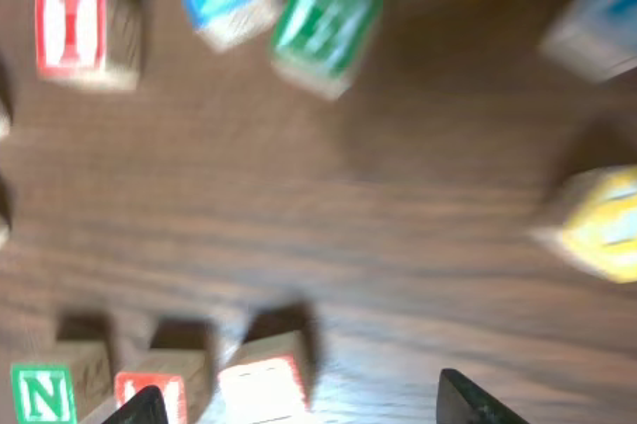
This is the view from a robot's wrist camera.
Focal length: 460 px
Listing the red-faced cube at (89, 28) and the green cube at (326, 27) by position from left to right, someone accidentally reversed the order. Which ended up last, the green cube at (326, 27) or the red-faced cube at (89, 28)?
the red-faced cube
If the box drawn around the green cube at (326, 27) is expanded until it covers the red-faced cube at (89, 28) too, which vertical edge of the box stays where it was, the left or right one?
right
